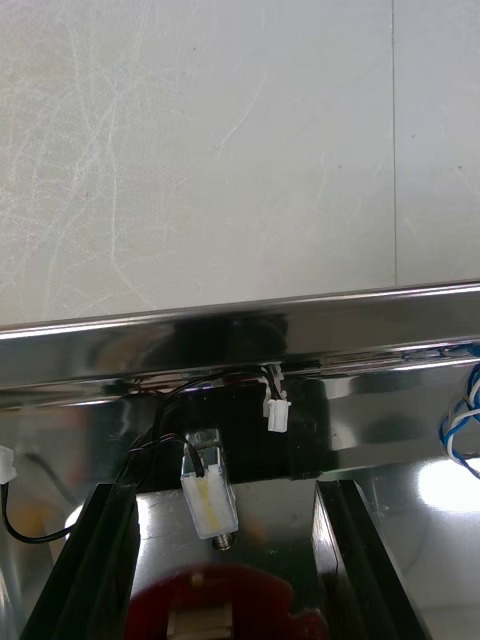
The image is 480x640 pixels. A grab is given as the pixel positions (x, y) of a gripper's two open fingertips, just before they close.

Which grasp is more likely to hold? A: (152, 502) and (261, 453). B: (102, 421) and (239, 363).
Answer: A

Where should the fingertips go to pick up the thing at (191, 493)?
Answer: [[150, 505], [269, 480]]

